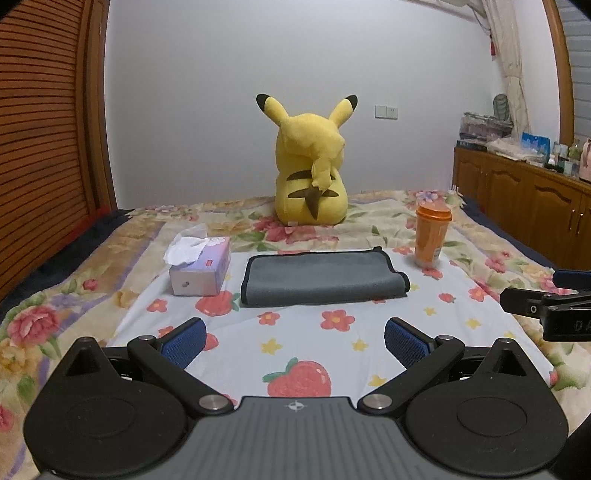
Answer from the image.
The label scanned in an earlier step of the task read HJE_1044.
Input: Depth to the spot at pixel column 414, row 361, please.
Output: About 3.9 inches.
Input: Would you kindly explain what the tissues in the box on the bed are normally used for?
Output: They are normally used for wiping the face, nose or hands.
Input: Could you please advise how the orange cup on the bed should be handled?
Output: Keep it upright and grip gently.
Input: I want to know how far the bed sheet located at column 313, row 345 is from the camera.
Output: About 14.6 inches.
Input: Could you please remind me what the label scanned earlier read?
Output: The label scanned earlier read HJE_1044.
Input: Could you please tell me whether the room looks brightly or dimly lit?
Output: The room looks brightly and fairly evenly lit.
